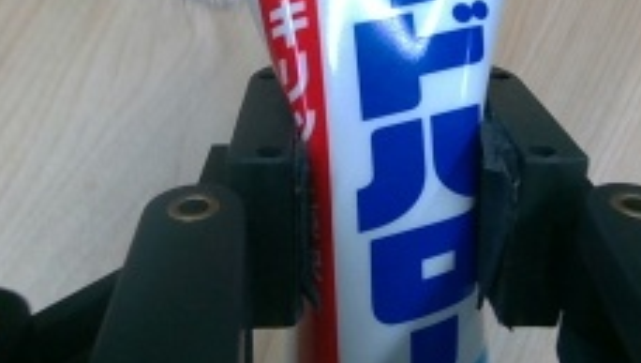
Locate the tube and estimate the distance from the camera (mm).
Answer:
(400, 66), 83 mm

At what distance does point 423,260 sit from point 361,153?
0.062 feet

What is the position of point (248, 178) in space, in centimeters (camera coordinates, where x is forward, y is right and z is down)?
(8.0, -0.9, -0.1)

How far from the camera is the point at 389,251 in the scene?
0.298 feet

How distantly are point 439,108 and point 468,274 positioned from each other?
27 mm

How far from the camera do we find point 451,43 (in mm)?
83

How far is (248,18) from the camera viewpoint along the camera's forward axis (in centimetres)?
20.4

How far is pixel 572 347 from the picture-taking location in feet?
0.262

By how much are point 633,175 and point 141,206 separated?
0.497ft

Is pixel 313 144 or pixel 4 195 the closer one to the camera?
pixel 313 144

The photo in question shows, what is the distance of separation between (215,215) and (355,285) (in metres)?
0.027

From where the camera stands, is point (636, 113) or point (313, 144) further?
point (636, 113)

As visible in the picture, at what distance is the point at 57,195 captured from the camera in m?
0.189

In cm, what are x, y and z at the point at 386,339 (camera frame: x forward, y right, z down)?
(9.5, 1.0, 2.4)

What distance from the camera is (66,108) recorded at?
19.6cm

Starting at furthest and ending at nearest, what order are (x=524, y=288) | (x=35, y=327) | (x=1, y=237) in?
(x=1, y=237) → (x=524, y=288) → (x=35, y=327)

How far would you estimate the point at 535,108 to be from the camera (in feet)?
0.304

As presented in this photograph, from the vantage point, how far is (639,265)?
0.065m
